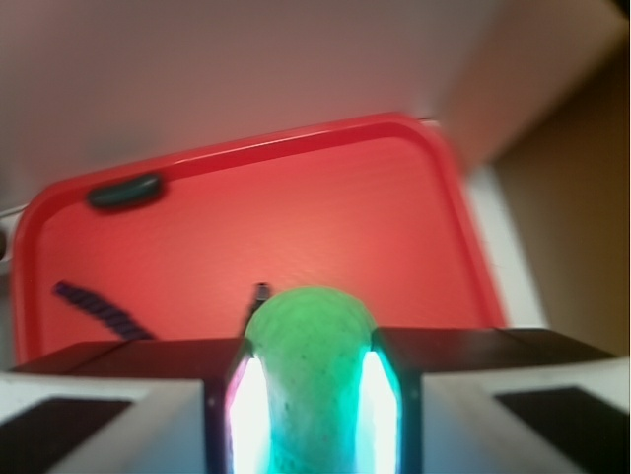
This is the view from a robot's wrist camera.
<question>I'm checking: the spot at pixel (406, 226) further than 0.19 meters from the camera? Return a boolean.</question>
<answer>True</answer>
<question>Less than 0.6 meters from the camera: is that where the red tray seen at (325, 216) is? Return a boolean.</question>
<answer>True</answer>
<question>0.2 meters — is the spot at pixel (349, 218) closer than that to the camera? Return a boolean.</question>
<answer>False</answer>
<question>Give me the depth of the spot at pixel (186, 105). Measure in meters.</question>
<answer>0.256 meters</answer>
<question>Work out how far the spot at pixel (552, 173) is from the camera's viewpoint. Measure in meters.</question>
<answer>0.256 meters</answer>
<question>is the spot at pixel (237, 126) closer than 0.1 meters to the camera
Return a boolean.</question>
<answer>False</answer>
<question>what's the real distance the red tray seen at (325, 216) to the spot at pixel (168, 329)
Measure in meters.</question>
<answer>0.170 meters</answer>
<question>What distance separates the spot at pixel (168, 329) from the camera? Measure in meters.</question>
<answer>0.277 meters</answer>
